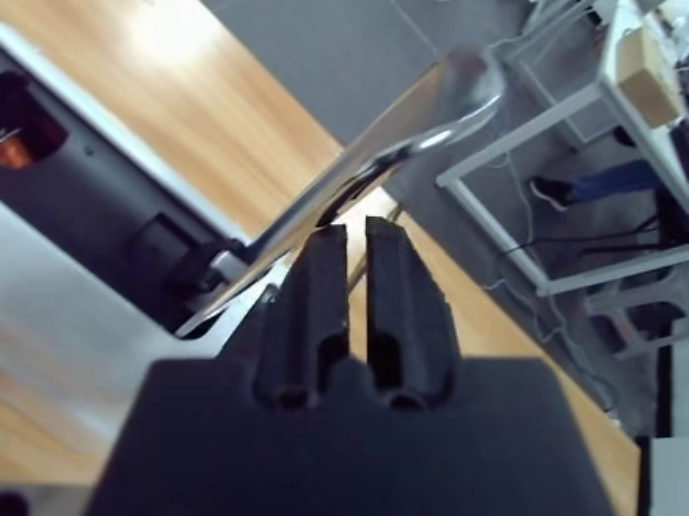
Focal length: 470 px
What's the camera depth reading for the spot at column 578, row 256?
2.40 m
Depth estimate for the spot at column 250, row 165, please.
0.50 m
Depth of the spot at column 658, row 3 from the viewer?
1.81 m
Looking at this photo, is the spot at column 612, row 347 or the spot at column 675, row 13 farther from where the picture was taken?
the spot at column 612, row 347
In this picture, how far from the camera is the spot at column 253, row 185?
0.50 m
